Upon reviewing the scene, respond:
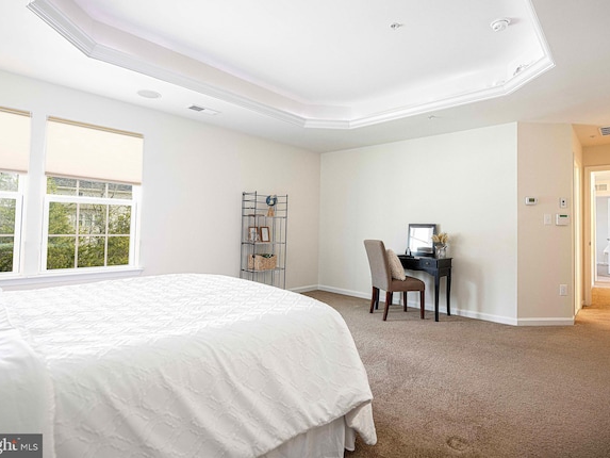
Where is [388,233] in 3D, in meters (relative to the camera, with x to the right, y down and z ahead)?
(1.26, 0.07, 5.43)

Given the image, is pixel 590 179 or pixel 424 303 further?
pixel 590 179

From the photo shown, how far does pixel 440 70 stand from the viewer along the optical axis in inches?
145

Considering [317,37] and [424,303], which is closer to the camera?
[317,37]

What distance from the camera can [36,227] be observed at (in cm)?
338

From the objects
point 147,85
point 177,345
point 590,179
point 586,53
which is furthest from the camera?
point 590,179

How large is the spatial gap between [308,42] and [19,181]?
293 cm

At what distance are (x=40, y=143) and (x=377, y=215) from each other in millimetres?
4236

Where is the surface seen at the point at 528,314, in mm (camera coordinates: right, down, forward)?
(2639, 1011, 4218)

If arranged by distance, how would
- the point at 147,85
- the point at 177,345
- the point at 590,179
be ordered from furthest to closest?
the point at 590,179 → the point at 147,85 → the point at 177,345

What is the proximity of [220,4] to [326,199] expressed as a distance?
384 centimetres

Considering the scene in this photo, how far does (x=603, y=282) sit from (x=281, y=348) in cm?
873

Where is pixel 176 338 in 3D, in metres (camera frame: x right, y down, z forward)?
(-0.47, 0.40, 1.32)

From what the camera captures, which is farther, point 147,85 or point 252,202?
point 252,202

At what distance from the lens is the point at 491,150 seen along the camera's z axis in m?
4.46

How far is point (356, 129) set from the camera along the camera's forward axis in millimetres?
4720

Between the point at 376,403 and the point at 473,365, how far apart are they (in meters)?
1.12

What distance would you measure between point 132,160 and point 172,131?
2.01 ft

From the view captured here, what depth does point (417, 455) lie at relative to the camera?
175 cm

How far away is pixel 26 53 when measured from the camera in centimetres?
287

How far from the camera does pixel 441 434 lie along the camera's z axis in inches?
76.3

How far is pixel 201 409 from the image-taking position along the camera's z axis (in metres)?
1.22

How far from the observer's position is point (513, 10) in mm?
2622
